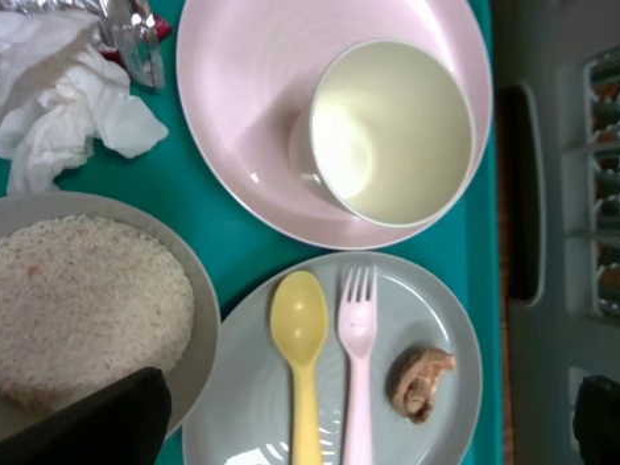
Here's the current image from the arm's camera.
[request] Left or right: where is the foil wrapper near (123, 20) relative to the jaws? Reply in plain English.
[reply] Relative to the gripper, the foil wrapper near (123, 20) is on the left.
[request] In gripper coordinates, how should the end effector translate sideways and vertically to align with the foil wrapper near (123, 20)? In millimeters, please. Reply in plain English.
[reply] In the gripper's own frame, pointing the fingers straight at the foil wrapper near (123, 20) calls for a shift of 105 mm to the left and 76 mm up.
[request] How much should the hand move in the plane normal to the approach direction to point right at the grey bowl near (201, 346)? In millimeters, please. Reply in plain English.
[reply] Aligning the claw with the grey bowl near (201, 346) in gripper coordinates takes 85 mm to the left and 69 mm down.
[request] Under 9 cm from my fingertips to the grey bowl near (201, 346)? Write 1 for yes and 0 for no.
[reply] 0
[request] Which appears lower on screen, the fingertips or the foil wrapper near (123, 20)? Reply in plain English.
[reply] The fingertips are lower in the image.
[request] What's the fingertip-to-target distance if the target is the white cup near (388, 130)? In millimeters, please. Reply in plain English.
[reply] The separation between the fingertips and the white cup near (388, 130) measures 184 mm.
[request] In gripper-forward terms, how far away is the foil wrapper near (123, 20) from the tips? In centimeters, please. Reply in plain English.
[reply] Counting only the direction the gripper points, the foil wrapper near (123, 20) is ahead of the jaw tips by 13.0 cm.
